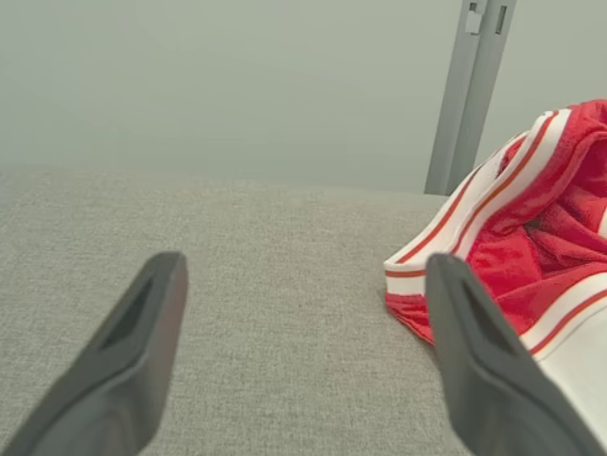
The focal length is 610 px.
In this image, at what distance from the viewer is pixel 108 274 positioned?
36.1 cm

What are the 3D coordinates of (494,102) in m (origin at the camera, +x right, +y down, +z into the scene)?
(0.261, -0.171, 0.828)

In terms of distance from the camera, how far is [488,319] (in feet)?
0.279

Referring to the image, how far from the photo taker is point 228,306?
0.341 metres

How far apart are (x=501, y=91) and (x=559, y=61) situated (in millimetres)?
82

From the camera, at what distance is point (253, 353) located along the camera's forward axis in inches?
12.16

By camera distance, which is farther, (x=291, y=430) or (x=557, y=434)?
(x=291, y=430)

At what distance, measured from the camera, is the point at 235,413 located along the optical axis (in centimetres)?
27.3

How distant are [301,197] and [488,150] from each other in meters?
0.454

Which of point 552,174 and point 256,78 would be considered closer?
point 552,174

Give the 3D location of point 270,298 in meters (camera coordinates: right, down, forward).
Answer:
(-0.019, 0.041, 0.352)

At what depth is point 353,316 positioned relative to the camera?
0.344m

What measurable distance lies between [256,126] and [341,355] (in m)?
0.554

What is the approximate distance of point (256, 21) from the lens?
30.01 inches

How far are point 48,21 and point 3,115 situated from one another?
0.484 ft

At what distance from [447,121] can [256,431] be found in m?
0.650

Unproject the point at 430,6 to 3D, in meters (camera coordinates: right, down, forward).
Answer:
(0.160, -0.278, 0.762)

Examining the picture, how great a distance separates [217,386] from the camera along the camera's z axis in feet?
0.940

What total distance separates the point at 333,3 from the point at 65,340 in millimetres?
588

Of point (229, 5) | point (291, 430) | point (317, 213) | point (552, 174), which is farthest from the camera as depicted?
point (229, 5)

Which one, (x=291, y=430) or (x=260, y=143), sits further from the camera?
(x=260, y=143)

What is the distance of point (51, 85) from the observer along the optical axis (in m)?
0.789

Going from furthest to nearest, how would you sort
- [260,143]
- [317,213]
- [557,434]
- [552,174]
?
[260,143] > [317,213] > [552,174] > [557,434]
